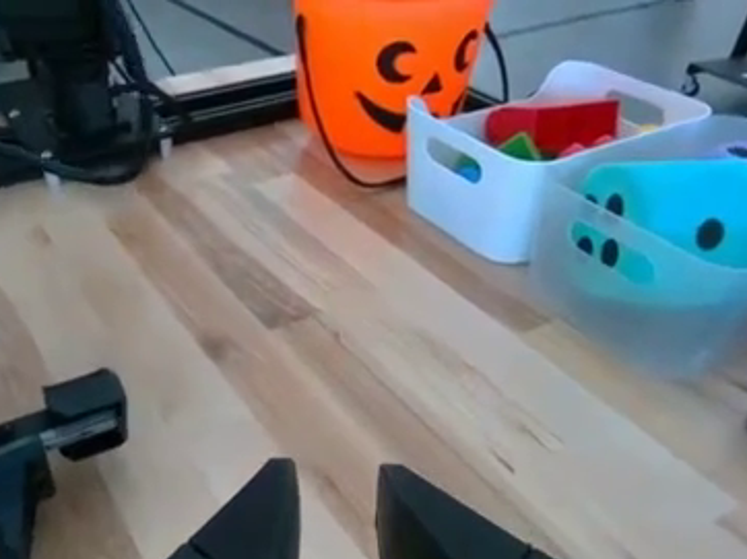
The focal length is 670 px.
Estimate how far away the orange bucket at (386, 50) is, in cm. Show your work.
True size ≈ 14.5 cm
Opposite edges: (298, 79), (469, 79)
Apparent size = 469 - 298 = 171 px
Depth = focal length × true size / apparent size = 670 × 14.5 / 171 = 56.8 cm
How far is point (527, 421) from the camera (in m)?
0.36
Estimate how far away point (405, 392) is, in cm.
38.1
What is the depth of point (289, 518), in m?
0.08
